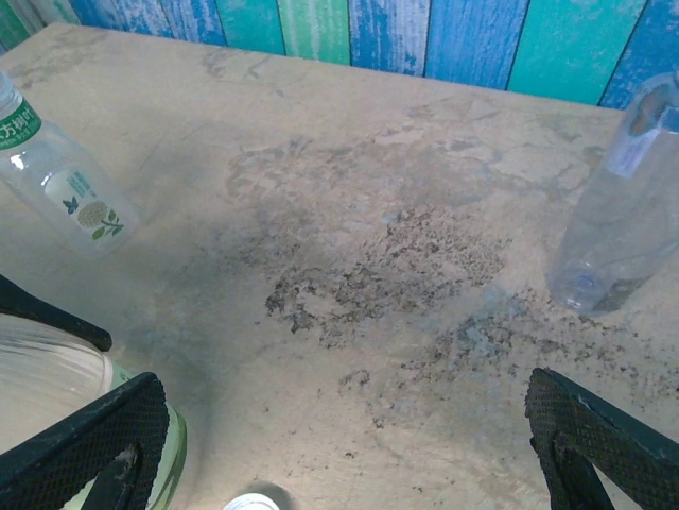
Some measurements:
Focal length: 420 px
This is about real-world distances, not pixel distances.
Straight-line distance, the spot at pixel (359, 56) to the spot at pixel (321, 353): 380 millimeters.
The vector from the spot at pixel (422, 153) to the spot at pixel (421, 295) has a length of 157 millimeters.
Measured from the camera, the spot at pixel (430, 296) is 313 millimeters away.
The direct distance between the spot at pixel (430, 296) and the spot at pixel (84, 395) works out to 228 millimeters.
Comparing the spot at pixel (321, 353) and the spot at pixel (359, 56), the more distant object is the spot at pixel (359, 56).
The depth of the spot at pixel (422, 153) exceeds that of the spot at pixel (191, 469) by 144 millimeters.
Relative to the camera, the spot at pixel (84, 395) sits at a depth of 160 millimeters.
